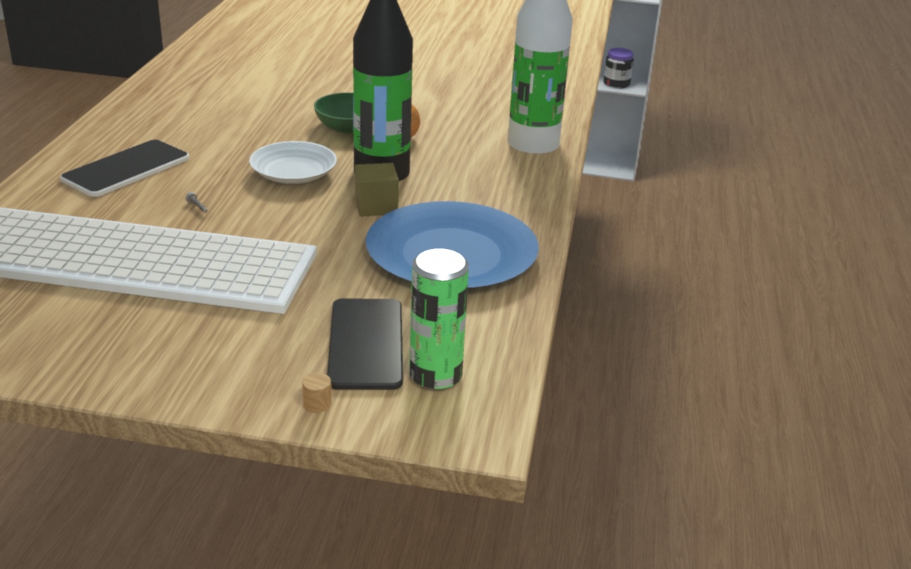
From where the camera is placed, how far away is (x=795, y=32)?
172.44 inches

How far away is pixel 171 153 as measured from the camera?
1447mm

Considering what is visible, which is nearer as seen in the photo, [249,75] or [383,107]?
[383,107]

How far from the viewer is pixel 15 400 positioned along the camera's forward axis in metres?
1.00

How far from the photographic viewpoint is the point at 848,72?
4.01 metres

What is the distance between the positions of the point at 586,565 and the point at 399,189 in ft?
2.69

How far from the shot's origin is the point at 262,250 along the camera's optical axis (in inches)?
48.14

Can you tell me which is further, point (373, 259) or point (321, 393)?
point (373, 259)

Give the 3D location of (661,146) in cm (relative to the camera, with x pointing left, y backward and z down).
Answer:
(-64.9, -335.8, -43.4)

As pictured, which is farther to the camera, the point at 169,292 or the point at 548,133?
the point at 548,133

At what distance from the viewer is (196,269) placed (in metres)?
1.18

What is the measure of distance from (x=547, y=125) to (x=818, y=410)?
1.10m

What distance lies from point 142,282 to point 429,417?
37.2cm

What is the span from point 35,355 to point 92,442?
42.08 inches

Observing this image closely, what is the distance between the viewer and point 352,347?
3.561 ft

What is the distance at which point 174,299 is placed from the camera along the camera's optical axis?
3.791 feet

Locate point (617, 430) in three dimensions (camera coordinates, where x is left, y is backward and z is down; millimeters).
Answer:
(-329, -2168, 297)

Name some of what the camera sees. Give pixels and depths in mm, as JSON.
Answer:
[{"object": "bolt", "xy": [193, 199], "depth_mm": 1335}, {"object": "can", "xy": [438, 318], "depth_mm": 995}]
